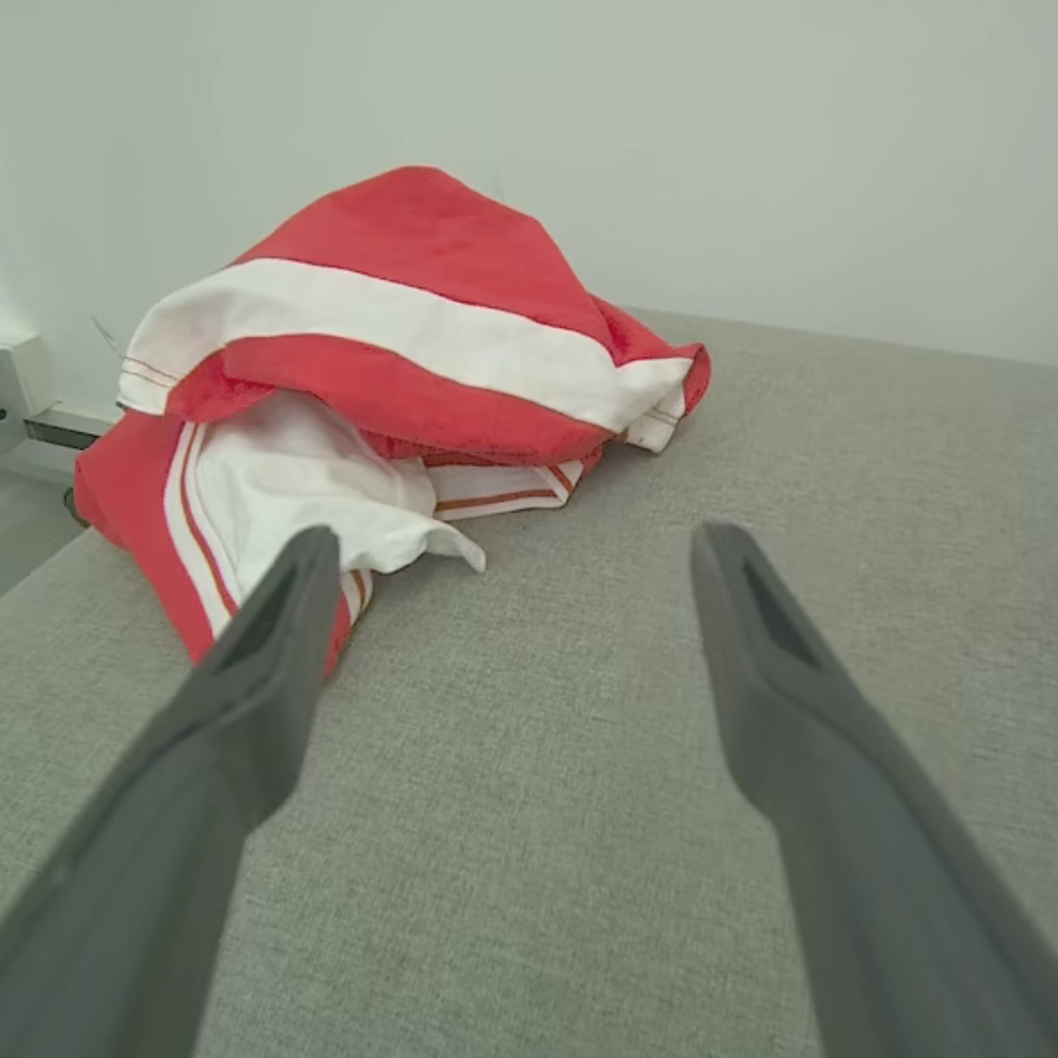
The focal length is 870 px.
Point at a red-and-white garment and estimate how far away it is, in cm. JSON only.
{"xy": [388, 384], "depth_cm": 29.0}
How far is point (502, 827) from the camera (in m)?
0.24
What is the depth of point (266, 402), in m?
0.33
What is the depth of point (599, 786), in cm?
25.0
